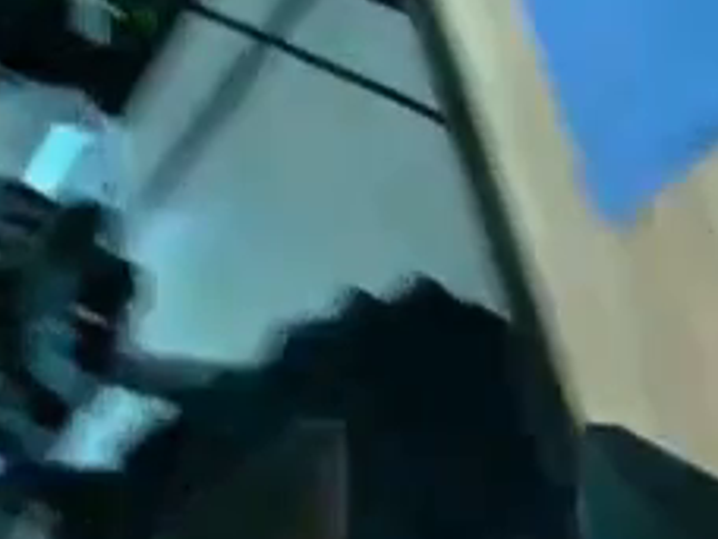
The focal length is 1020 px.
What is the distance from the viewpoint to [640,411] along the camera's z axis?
299mm

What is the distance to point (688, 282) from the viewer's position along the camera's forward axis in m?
0.29

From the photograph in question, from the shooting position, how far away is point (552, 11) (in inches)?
13.73

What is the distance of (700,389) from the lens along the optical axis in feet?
0.93

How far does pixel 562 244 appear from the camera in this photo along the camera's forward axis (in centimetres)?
33.3

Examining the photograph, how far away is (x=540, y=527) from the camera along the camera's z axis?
329 mm

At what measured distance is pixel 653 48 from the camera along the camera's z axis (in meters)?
0.31

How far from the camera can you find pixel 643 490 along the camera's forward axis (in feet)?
0.27
